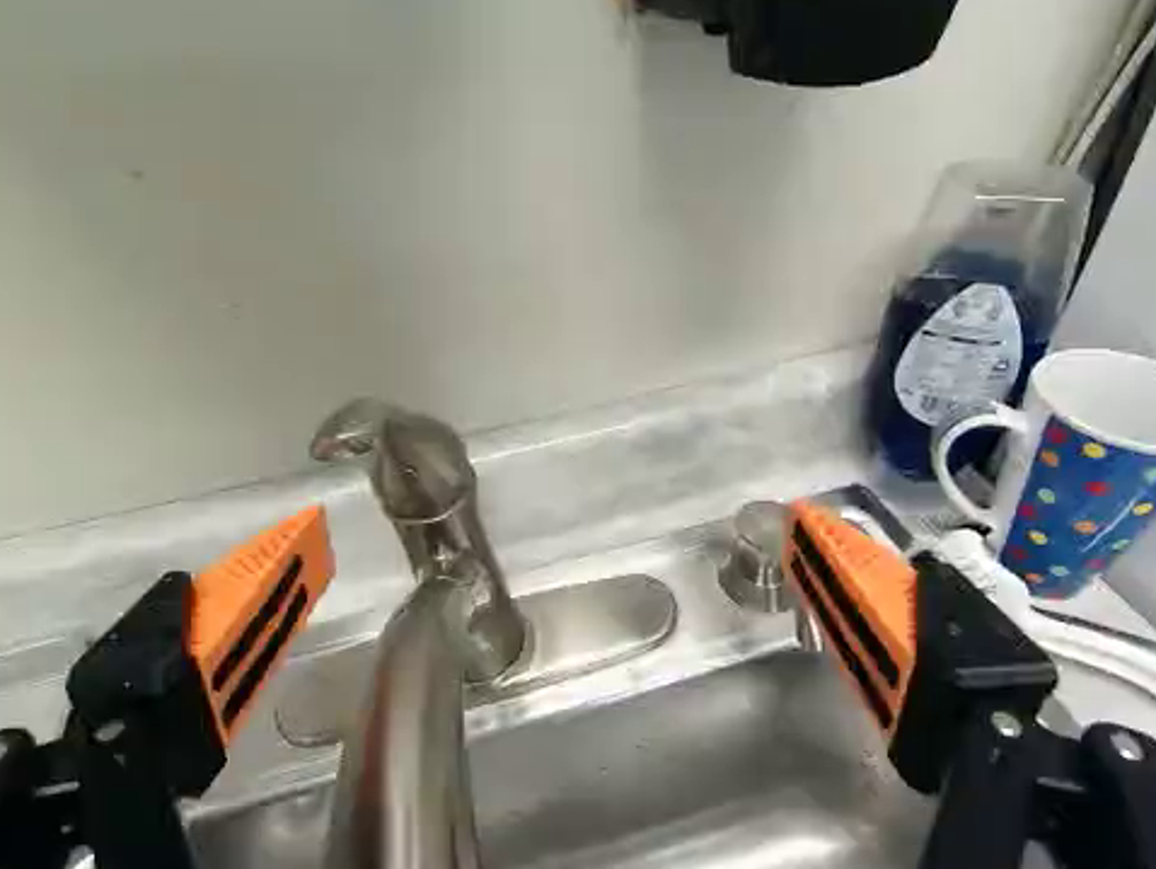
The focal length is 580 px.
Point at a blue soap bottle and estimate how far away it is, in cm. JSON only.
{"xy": [990, 269], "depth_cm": 31.8}
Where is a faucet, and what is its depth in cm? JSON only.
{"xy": [402, 858], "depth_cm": 12.8}
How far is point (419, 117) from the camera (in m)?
0.278
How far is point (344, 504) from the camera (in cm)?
38.5
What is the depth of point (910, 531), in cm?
40.1
